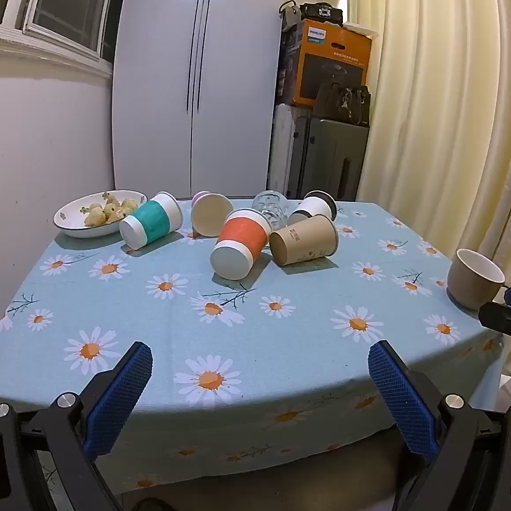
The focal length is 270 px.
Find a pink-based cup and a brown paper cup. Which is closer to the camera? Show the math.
Pink-based cup: pixel (210, 214), depth ≈ 44.5 cm
Brown paper cup: pixel (303, 239), depth ≈ 38.2 cm
Comparison: 38.2 < 44.5
Closer to the camera: brown paper cup
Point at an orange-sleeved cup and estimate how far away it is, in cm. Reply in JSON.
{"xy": [239, 244], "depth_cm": 33.8}
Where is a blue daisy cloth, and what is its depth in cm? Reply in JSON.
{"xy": [304, 335], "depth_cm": 29.0}
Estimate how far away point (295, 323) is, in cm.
30.5
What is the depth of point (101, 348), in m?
0.238
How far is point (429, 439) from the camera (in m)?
0.054
